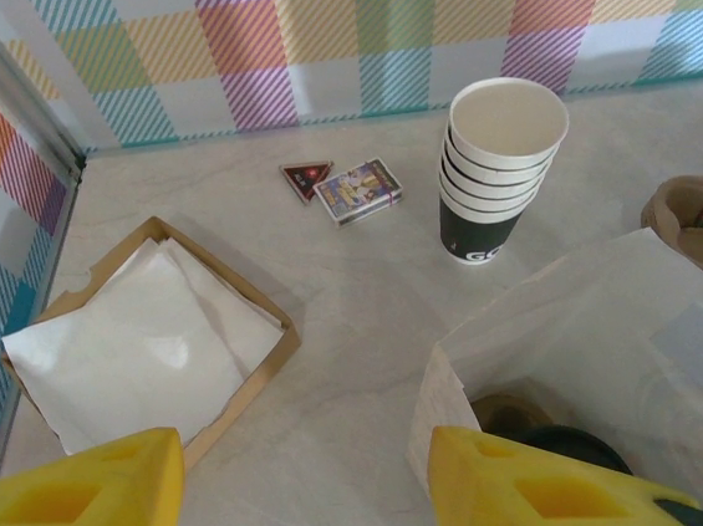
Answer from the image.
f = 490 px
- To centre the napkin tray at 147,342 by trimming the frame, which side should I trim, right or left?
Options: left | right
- right
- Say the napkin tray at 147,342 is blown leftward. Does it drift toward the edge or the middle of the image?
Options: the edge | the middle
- the edge
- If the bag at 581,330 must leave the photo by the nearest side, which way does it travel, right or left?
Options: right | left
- right
